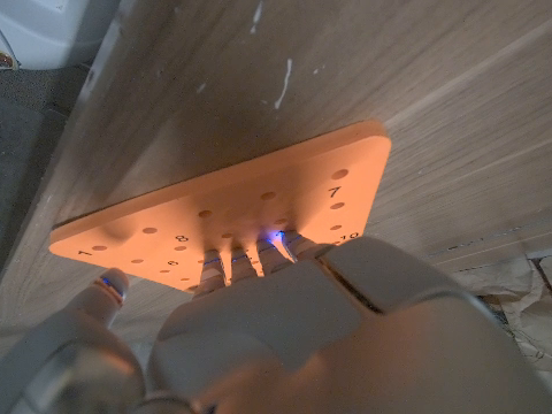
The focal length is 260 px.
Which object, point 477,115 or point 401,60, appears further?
point 477,115

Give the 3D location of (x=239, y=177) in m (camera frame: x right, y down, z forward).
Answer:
(-0.015, -0.011, 0.101)

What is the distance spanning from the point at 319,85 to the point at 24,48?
348 mm

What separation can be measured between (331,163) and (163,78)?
6.5 cm

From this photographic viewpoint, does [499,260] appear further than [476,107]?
Yes

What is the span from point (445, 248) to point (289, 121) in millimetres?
227

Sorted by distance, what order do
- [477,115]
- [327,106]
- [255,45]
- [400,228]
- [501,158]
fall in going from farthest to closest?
1. [400,228]
2. [501,158]
3. [477,115]
4. [327,106]
5. [255,45]

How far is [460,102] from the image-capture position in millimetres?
106

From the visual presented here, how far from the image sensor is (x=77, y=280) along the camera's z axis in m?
0.175

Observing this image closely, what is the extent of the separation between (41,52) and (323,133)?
336mm

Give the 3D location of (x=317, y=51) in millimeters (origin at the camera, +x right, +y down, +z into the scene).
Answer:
(11, -40, 76)

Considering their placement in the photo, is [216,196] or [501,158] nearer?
[216,196]

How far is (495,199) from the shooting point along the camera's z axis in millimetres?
184

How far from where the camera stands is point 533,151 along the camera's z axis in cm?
14.5

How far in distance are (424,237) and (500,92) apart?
135mm

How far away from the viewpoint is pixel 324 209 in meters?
0.129

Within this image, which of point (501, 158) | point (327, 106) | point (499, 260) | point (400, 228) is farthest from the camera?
point (499, 260)

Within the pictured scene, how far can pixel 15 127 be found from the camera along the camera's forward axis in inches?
22.15

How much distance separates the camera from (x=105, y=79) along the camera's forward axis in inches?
2.65

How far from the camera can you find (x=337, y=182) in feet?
0.372

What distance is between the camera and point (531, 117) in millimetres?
123

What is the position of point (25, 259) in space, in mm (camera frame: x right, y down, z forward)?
(-155, 30, 136)

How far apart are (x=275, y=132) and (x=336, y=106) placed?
2.2cm
